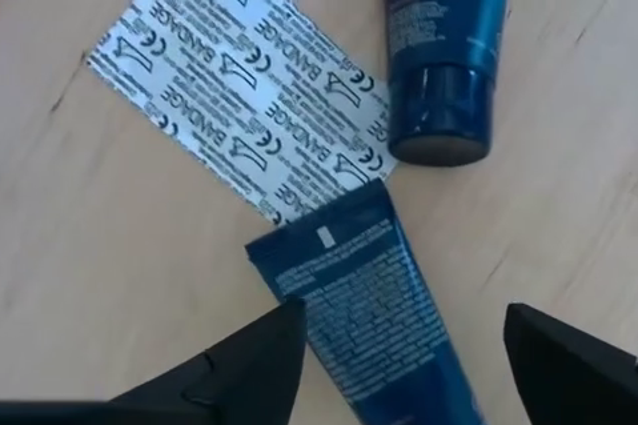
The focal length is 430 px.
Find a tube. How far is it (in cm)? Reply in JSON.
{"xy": [336, 260], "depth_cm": 12.5}
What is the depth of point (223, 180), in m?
0.129
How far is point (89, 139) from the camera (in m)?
0.126
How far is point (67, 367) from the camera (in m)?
0.128
